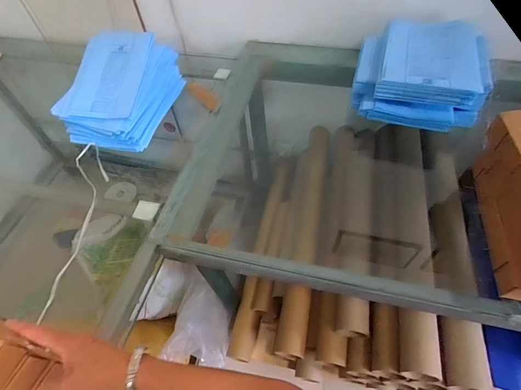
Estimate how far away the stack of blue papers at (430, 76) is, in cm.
81.7
